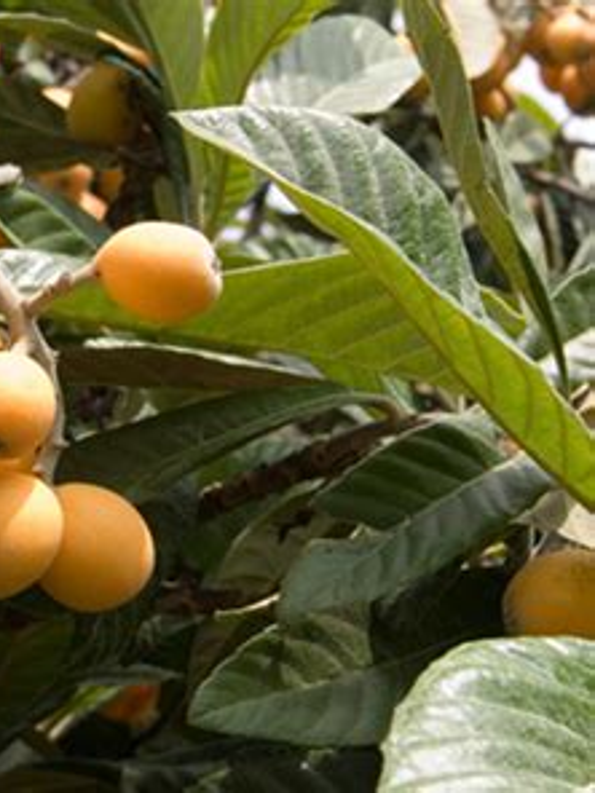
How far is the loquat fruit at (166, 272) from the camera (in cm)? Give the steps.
Endpoints: (95, 271), (221, 271)
True span ≈ 3.8 cm
Span in the image = 221 - 95 = 126 px
Focal length ≈ 3370 px
Distance = focal length · true span / span in the image = 3370 · 3.8 / 126 = 101.6 cm
